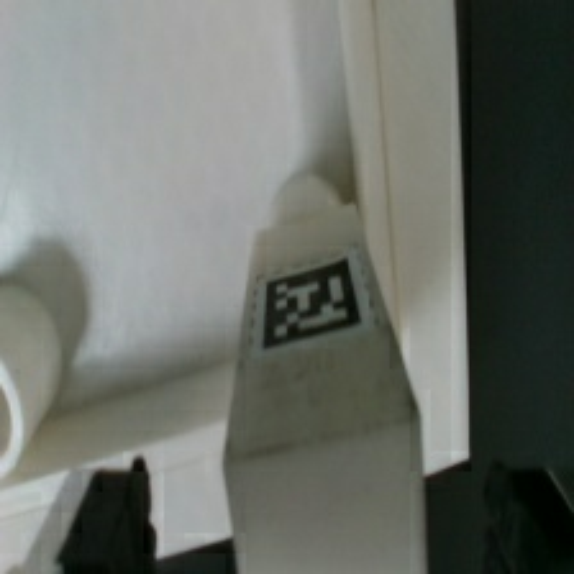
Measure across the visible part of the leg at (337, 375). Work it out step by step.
Physical span ≈ 3.0 cm
Edges: (237, 375), (406, 375)
Apparent span = 406 − 237 = 169 px
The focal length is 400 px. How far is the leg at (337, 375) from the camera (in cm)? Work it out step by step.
Distance from the camera = focal length × physical span ÷ apparent span = 400 × 3.0 ÷ 169 = 7.1 cm
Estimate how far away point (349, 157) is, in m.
0.141
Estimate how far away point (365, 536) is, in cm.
6.4
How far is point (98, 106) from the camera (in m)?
0.136
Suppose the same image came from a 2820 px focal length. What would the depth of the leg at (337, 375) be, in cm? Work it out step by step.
Distance from the camera = focal length × physical span ÷ apparent span = 2820 × 3.0 ÷ 169 = 50.1 cm
